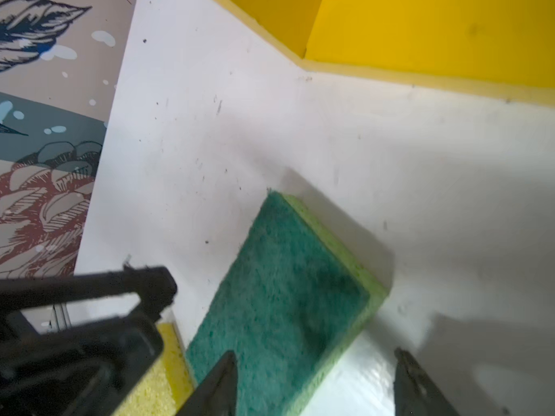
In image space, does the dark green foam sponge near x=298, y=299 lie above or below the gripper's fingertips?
Above.
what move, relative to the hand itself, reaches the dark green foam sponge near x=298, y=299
0.3 inches left, 0.1 inches up, 1.0 inches forward.
